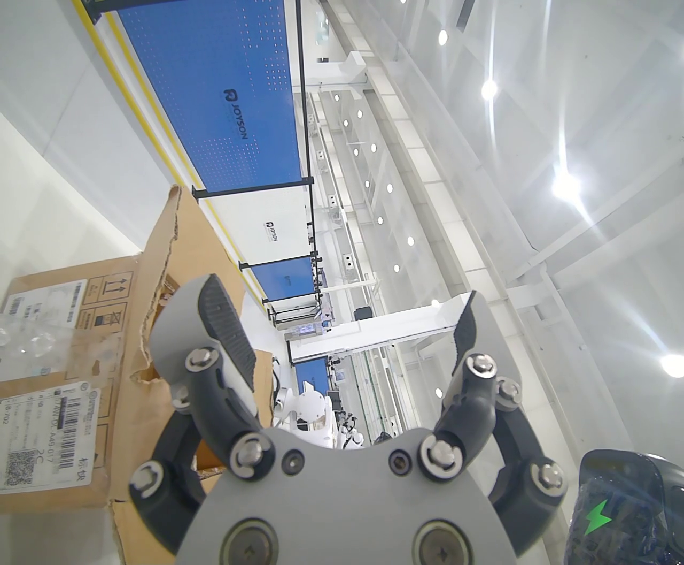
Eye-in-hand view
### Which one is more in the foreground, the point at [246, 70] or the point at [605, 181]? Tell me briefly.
The point at [246, 70] is closer to the camera.

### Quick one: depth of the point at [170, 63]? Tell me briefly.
1.50 m, roughly.

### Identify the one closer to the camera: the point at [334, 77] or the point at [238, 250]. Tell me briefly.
The closer one is the point at [238, 250].

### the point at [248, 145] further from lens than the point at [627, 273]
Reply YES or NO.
NO

